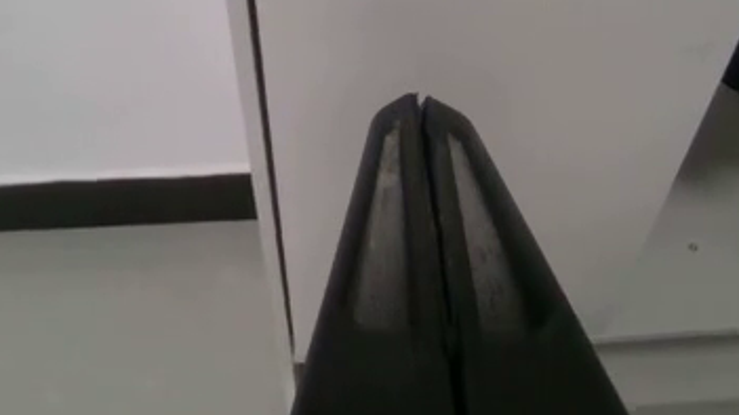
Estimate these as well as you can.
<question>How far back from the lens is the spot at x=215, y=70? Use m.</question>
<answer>~0.649 metres.</answer>
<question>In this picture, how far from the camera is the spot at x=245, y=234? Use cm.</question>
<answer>~78.1 centimetres.</answer>
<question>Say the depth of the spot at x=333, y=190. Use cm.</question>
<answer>~38.4 centimetres.</answer>
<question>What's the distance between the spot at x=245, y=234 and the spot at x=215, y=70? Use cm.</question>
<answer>~20.7 centimetres.</answer>
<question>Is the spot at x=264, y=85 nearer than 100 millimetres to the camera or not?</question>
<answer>No.</answer>
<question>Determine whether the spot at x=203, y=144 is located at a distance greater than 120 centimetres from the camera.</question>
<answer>No.</answer>
